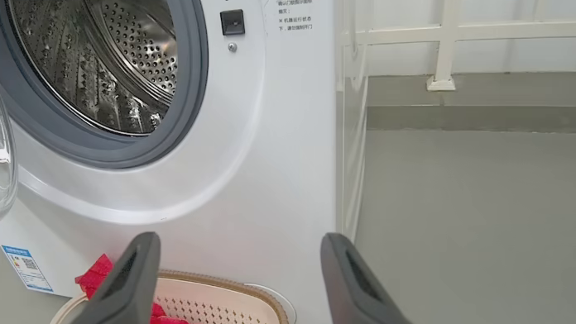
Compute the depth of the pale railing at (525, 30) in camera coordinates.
Its depth is about 1.242 meters.

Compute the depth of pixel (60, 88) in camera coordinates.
Its depth is about 0.611 meters.

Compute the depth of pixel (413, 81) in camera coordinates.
Its depth is about 1.402 meters.

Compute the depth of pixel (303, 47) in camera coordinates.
Its depth is about 0.392 meters.

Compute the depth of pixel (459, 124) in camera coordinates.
Its depth is about 1.248 meters.

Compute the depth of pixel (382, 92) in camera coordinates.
Its depth is about 1.354 meters.

